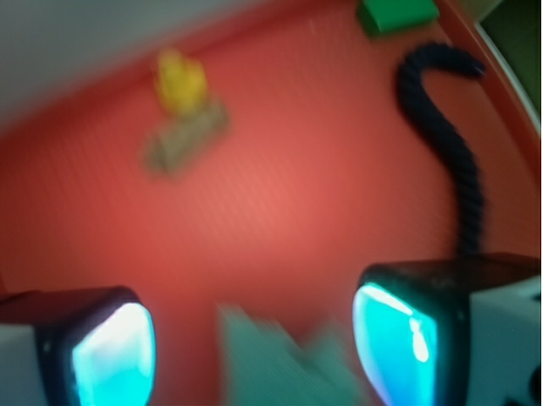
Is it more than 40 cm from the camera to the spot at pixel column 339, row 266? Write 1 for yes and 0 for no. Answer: 0
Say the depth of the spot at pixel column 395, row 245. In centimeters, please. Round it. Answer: 19 cm
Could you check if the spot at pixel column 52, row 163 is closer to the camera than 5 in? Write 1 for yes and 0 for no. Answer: 0
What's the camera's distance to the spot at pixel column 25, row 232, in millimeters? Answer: 179 mm
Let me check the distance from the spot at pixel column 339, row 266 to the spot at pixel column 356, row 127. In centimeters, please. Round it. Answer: 10 cm
